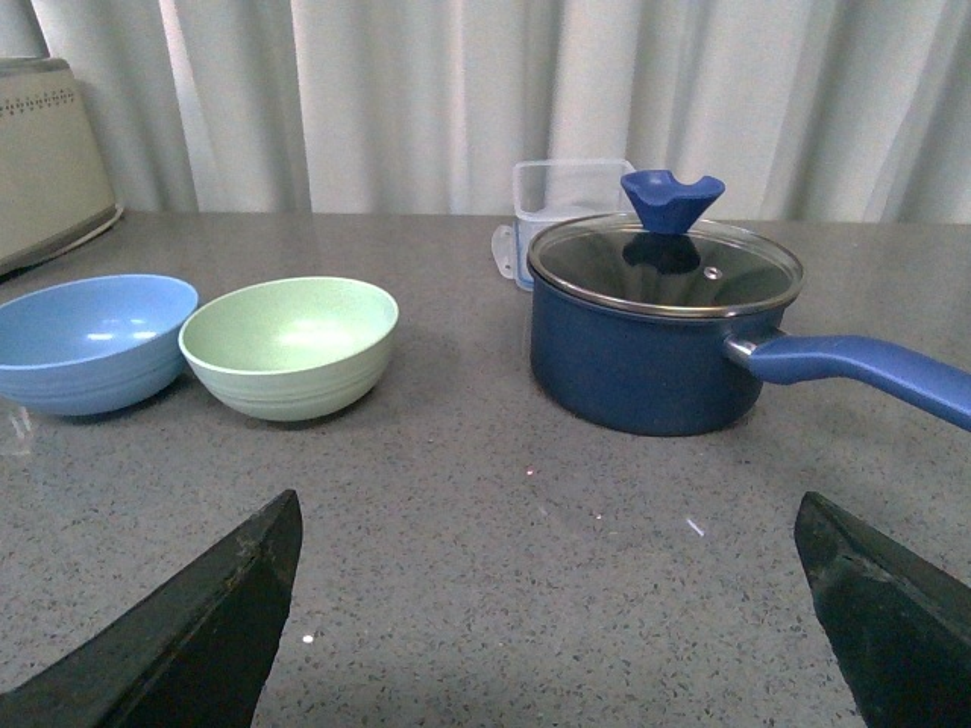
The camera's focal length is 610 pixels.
**To center the gripper on the green bowl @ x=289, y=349, go left or right?**
left

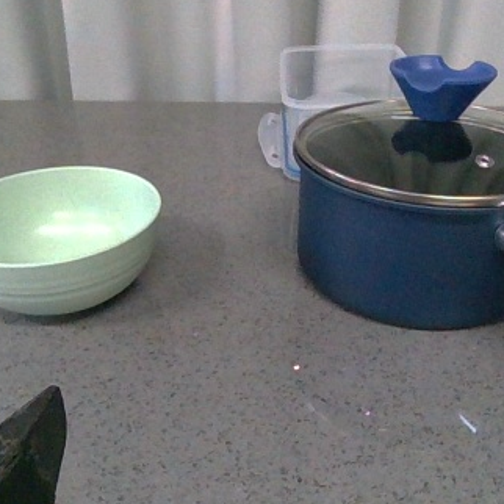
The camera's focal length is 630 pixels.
**To center the gripper on the green bowl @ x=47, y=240, go left or right?**
left

